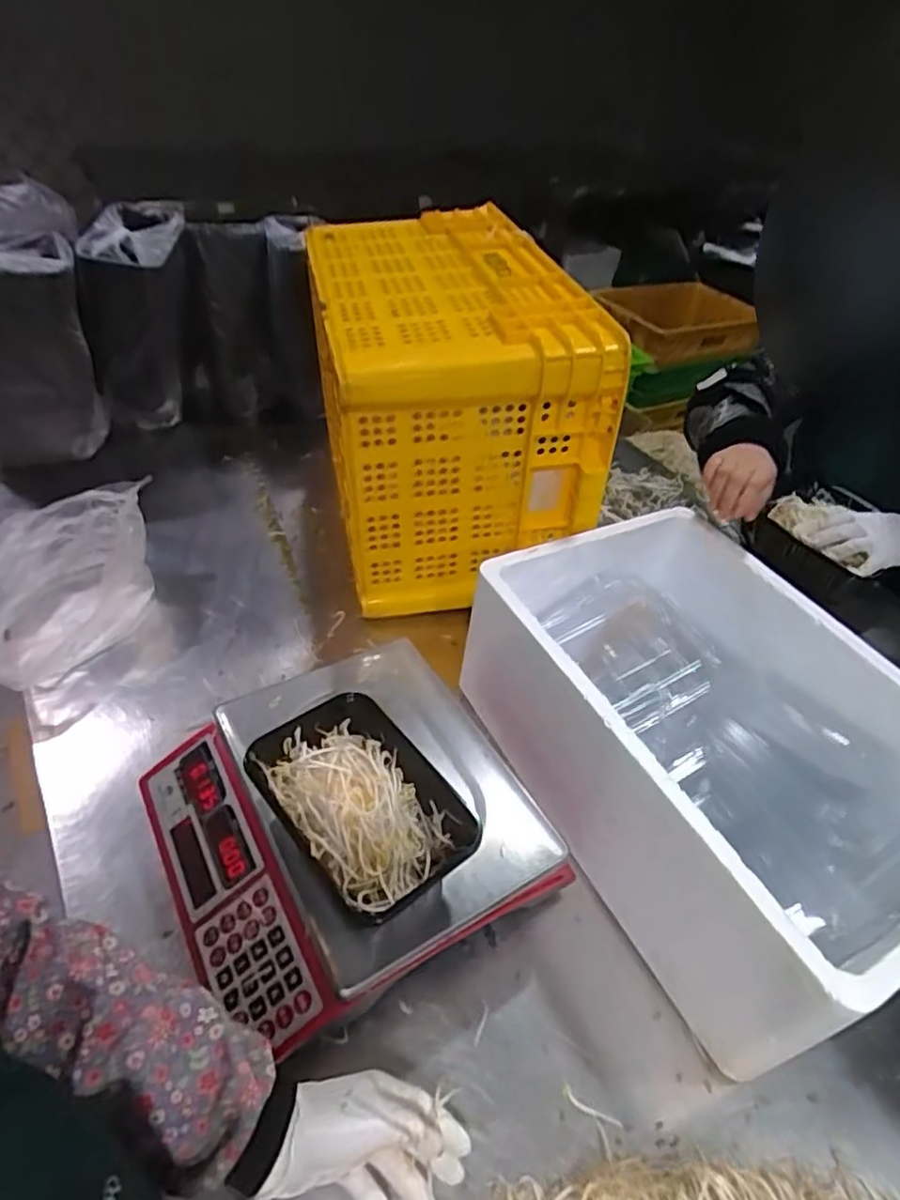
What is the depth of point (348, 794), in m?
0.509
